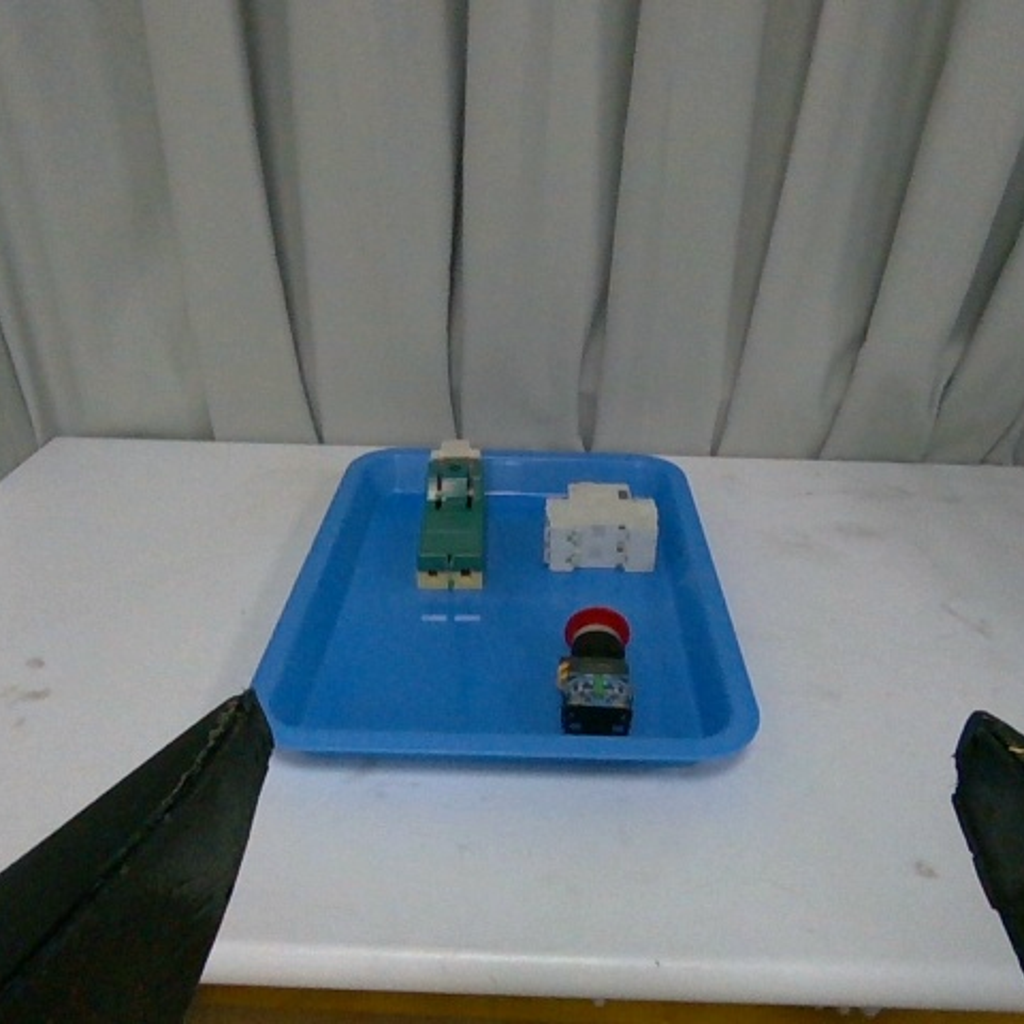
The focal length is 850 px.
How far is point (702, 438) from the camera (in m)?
0.740
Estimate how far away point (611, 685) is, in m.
0.441
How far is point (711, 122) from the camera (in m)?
0.586
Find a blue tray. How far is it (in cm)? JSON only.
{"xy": [382, 666], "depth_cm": 50.4}
